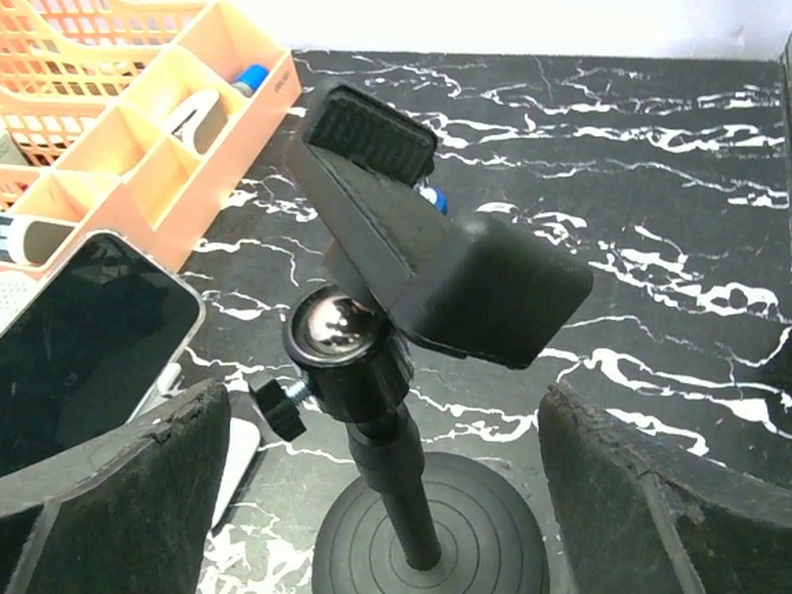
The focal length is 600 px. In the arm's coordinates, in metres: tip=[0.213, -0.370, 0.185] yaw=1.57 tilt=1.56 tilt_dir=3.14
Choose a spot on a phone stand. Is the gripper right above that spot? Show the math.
Phone stand: at (430, 578)
Going straight down, the gripper lands at: (383, 393)
Error right in the picture ≈ -0.002 m
Error up in the picture ≈ -0.001 m
Picture right, in the arm's axes = (cos(yaw), sin(yaw)) = (cos(1.57), sin(1.57)) = (0.001, 1.000)
Picture up, in the arm's axes = (-sin(yaw), cos(yaw)) = (-1.000, 0.001)
Move = error right × picture right + error up × picture up = -0.002 × (0.001, 1.000) + (-0.001) × (-1.000, 0.001) = (0.001, -0.002) m
New position = tip + move = (0.213, -0.370) + (0.001, -0.002) = (0.214, -0.372) m
Length of the move = √(0.001² + (-0.002)²) = 0.002 m
Lined up (within 0.02 m)? 0.002 < 0.02, so yes
